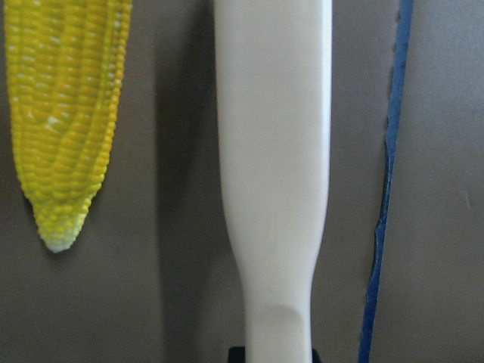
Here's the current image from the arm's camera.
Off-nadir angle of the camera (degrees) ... 19
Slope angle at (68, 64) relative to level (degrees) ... 8
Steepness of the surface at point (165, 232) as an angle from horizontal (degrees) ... 0
